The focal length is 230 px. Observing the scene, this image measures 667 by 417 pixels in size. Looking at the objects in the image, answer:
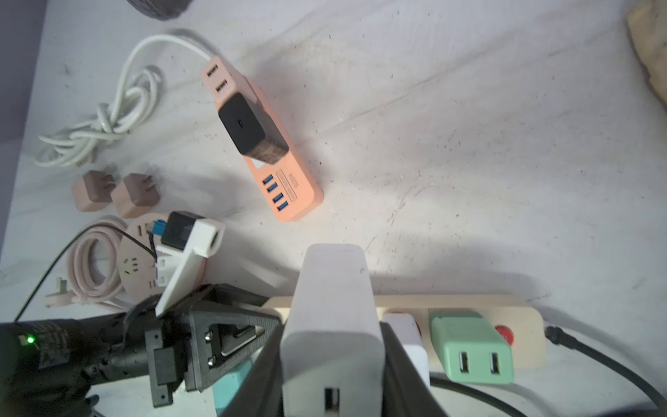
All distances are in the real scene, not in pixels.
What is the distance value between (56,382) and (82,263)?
0.218m

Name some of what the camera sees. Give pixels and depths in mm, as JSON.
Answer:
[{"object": "white plug", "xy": [332, 281], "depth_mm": 93}, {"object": "beige socket strip", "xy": [468, 301], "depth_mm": 205}]

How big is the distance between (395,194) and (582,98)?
0.590 feet

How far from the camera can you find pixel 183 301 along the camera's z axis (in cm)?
22.6

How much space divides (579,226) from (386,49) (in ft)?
0.791

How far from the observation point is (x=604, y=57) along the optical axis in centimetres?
20.6

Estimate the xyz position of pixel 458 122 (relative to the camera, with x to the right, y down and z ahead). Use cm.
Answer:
(12.8, -7.5, 23.3)

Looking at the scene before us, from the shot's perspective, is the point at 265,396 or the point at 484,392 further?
the point at 484,392

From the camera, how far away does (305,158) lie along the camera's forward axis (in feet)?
0.888

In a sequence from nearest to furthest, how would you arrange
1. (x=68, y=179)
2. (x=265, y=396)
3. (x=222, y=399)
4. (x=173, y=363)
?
(x=265, y=396)
(x=173, y=363)
(x=222, y=399)
(x=68, y=179)

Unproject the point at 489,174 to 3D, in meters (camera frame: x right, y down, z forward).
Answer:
(0.154, -0.027, 0.225)

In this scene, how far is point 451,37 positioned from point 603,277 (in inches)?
9.72

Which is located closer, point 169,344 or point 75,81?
point 169,344

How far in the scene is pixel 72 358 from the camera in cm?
19.1

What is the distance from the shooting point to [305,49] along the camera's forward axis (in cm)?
27.5

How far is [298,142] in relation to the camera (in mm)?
274

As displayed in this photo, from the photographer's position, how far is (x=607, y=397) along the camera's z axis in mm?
197

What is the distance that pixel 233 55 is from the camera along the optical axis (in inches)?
11.84
